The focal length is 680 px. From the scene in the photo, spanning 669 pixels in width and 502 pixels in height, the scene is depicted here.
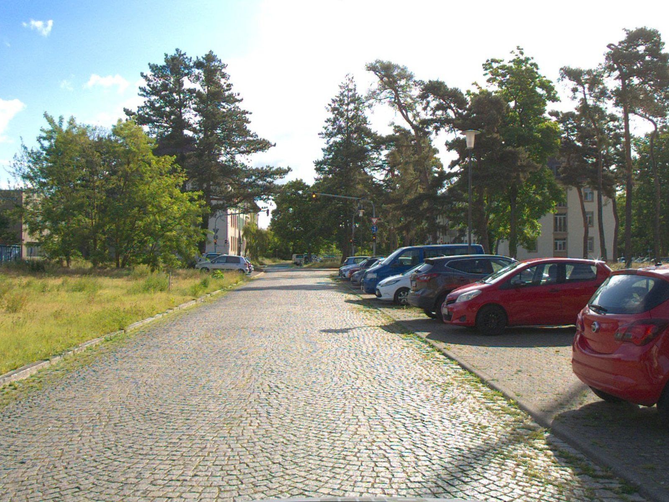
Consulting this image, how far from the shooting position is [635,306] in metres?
6.54

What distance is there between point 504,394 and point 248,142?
64.9m

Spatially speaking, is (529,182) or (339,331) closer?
(339,331)

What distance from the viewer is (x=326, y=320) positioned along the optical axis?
16.3 meters

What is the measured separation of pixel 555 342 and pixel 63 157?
4153 centimetres

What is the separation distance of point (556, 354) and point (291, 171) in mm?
60099

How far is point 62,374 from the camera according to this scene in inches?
373

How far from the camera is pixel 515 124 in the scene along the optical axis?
61.0m

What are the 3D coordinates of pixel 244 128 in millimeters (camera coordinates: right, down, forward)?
(-8948, -11642, 67461)

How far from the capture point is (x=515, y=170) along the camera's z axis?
49.2 metres

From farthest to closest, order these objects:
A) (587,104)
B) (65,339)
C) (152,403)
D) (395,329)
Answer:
(587,104), (395,329), (65,339), (152,403)

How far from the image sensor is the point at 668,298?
612cm

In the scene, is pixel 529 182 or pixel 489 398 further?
pixel 529 182

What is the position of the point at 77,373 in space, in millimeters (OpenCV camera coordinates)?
(-3564, 1616, 9383)

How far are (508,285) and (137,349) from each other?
23.7ft

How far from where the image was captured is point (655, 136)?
70373mm

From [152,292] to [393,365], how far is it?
47.9 feet

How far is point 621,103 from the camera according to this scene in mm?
48993

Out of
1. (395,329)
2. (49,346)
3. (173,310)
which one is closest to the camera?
(49,346)

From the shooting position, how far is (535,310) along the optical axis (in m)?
13.7

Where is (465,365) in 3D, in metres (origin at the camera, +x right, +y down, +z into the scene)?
(1.93, 1.61, 9.99)

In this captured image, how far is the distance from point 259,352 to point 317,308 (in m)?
9.94

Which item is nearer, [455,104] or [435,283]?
[435,283]
